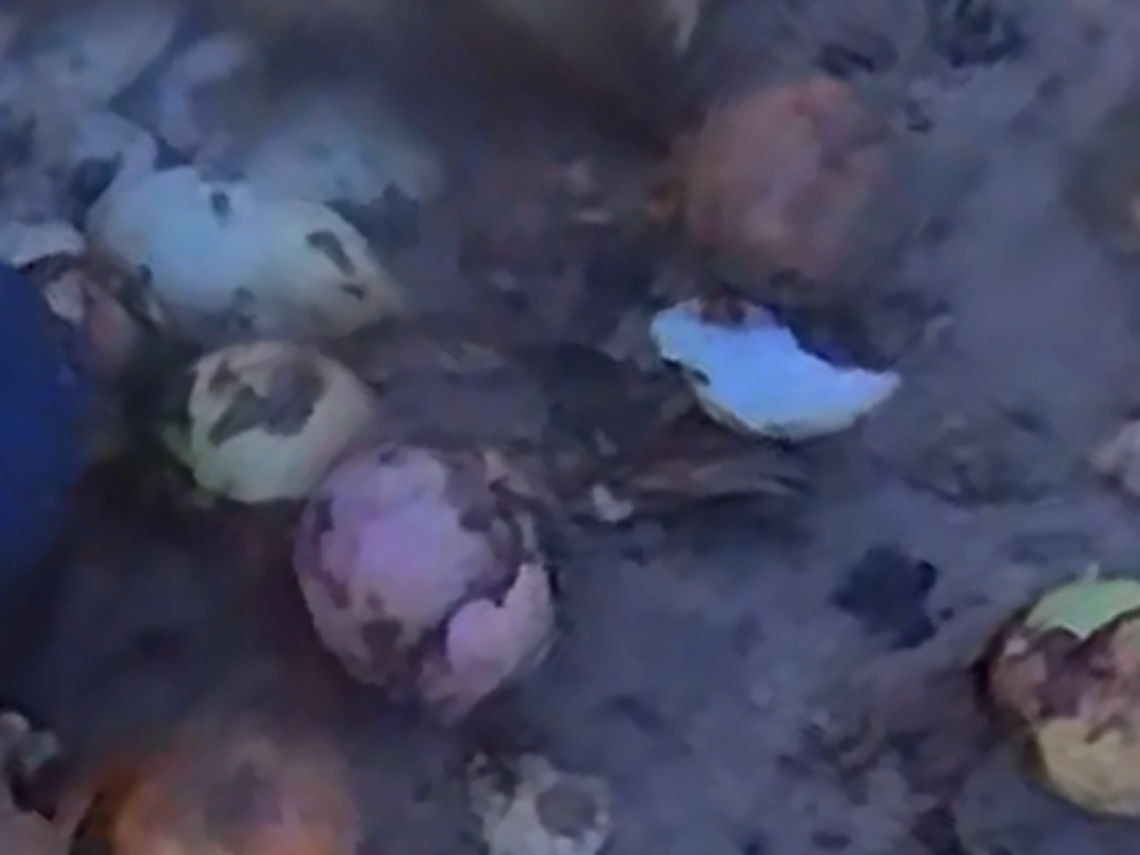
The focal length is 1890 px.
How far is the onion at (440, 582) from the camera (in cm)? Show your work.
Edges: (440, 446), (442, 716)
True size ≈ 6.6 cm
Size in the image = sqrt((442 - 440)^2 + (716 - 446)^2) = 270 px
Depth = focal length * true size / size in the image = 1890 * 6.6 / 270 = 46.2 cm
